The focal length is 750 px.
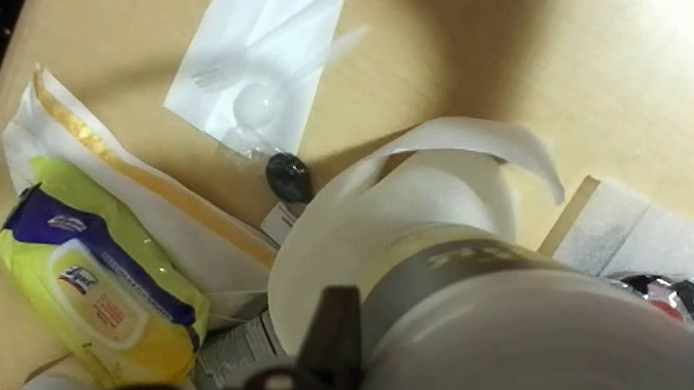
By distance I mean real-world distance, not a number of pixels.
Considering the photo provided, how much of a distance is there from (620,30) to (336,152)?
0.25 metres

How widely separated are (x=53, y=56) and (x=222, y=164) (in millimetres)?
176

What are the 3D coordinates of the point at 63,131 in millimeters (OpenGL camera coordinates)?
(-242, 54, -672)

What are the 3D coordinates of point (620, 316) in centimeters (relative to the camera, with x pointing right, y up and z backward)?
(5.2, -2.3, -14.0)

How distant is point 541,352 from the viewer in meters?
0.14

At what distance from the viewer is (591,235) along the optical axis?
602 mm

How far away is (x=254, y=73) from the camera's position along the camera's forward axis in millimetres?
652

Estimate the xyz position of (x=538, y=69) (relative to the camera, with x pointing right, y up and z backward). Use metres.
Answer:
(0.153, 0.100, -0.602)

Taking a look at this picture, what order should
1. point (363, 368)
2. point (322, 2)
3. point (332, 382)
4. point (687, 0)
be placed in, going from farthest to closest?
1. point (322, 2)
2. point (687, 0)
3. point (363, 368)
4. point (332, 382)

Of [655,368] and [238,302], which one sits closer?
[655,368]

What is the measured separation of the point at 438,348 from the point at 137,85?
1.928 ft

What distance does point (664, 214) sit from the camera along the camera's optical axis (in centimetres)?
59.2

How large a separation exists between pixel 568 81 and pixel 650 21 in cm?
7.5

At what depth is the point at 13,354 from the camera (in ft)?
2.50

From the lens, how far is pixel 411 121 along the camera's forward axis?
631mm

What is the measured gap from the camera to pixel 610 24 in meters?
0.58

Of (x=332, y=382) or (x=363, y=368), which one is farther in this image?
(x=363, y=368)

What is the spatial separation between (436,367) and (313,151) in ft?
1.72

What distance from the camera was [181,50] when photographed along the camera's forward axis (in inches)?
26.15

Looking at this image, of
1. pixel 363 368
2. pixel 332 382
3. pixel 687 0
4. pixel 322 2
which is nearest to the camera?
pixel 332 382

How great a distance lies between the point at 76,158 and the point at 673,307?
51.3 cm

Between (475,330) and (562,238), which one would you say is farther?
(562,238)

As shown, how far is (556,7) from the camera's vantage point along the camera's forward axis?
23.30 inches
